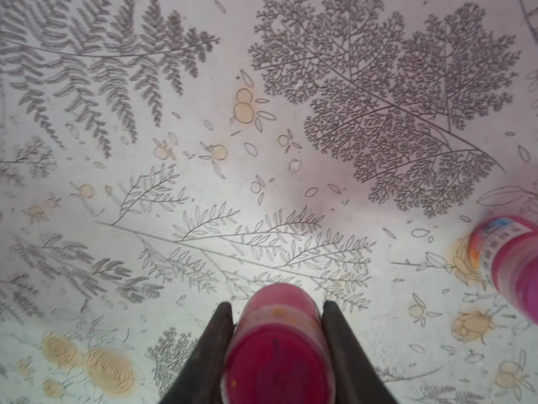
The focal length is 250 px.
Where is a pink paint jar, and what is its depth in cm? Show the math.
Location: (278, 362)
Edges: (230, 343), (326, 343)
Apparent size = 326 - 230 = 96 px
Actual size ≈ 2.6 cm
Distance = focal length · actual size / apparent size = 250 · 2.6 / 96 = 6.8 cm
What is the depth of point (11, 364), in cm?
17.4
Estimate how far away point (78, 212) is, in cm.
14.1
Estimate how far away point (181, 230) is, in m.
0.142
